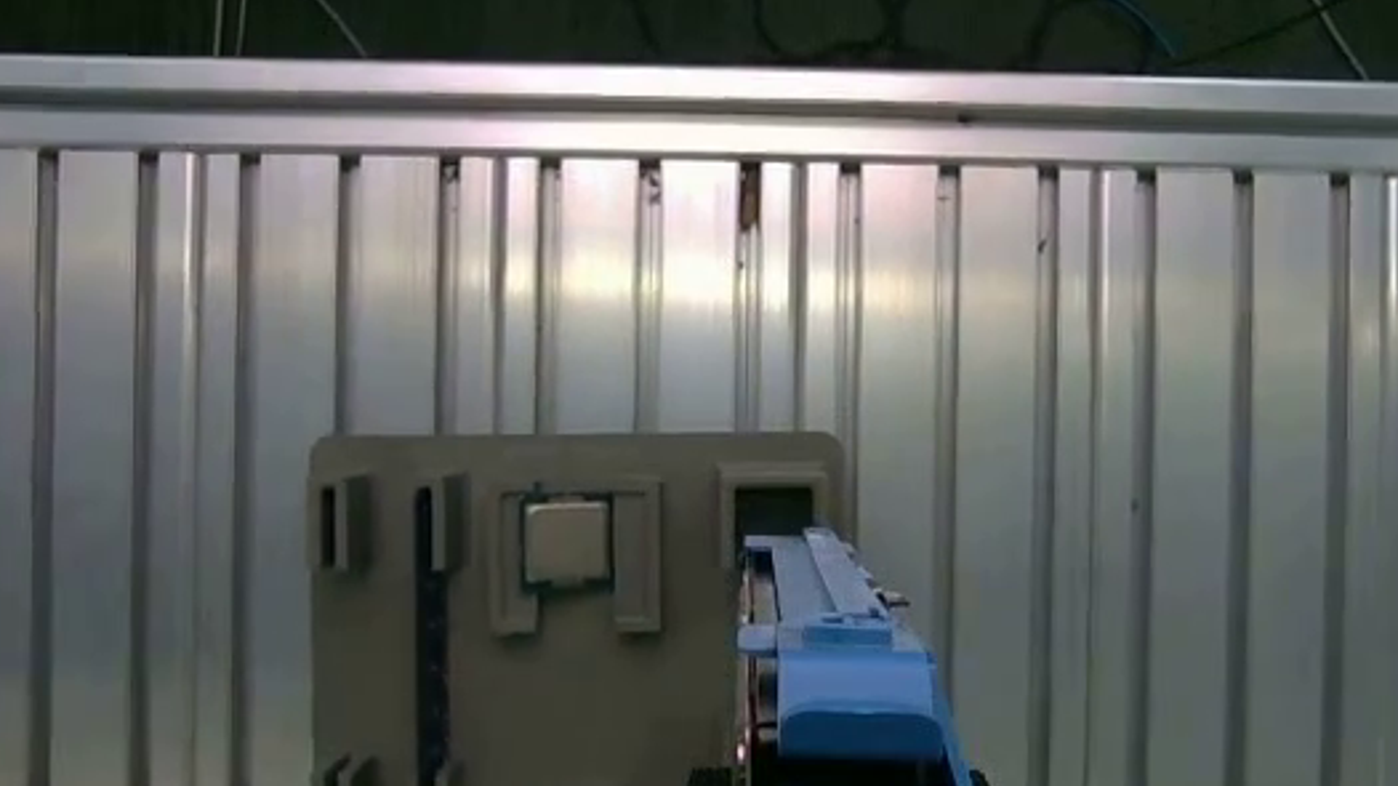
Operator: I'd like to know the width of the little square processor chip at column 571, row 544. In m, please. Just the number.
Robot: 0.032
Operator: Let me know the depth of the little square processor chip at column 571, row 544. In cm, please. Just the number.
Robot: 40.5
